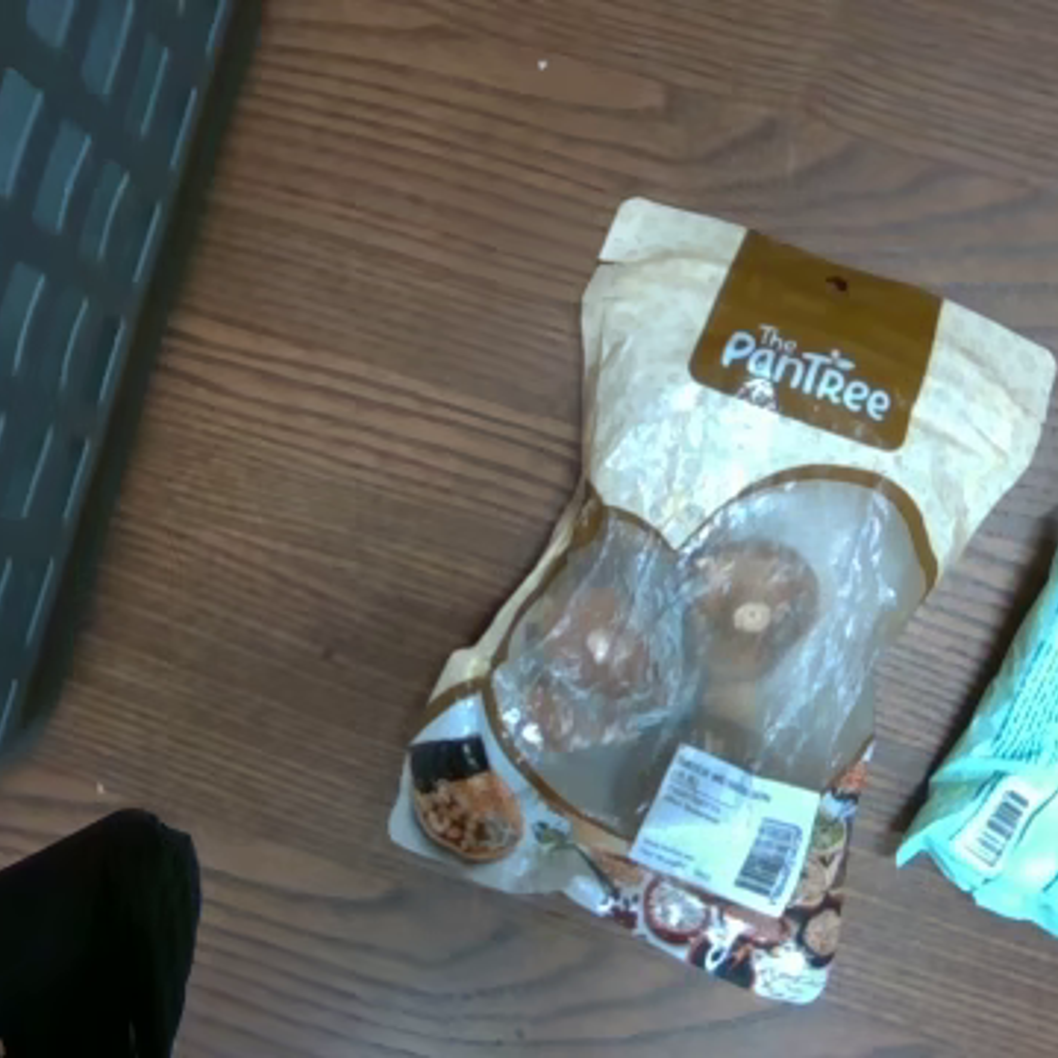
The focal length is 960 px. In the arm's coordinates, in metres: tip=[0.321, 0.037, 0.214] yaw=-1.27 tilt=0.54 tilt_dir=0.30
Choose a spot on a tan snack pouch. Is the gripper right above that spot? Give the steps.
Tan snack pouch: pixel (633, 768)
Spot straight below the gripper: (638, 697)
Error right in the image ≈ -0.001 m
Error up in the image ≈ -0.021 m
Image right, in the arm's axes = (cos(yaw), sin(yaw)) = (cos(-1.27), sin(-1.27)) = (0.296, -0.955)
Image up, in the arm's axes = (-sin(yaw), cos(yaw)) = (0.955, 0.296)
Move = error right × image right + error up × image up = -0.001 × (0.296, -0.955) + (-0.021) × (0.955, 0.296) = (-0.020, -0.005) m
New position = tip + move = (0.321, 0.037) + (-0.020, -0.005) = (0.301, 0.032) m
Distance to move = √((-0.020)² + (-0.005)²) = 0.021 m
Lined up (within 0.02 m)? 0.021 ≥ 0.02, so no
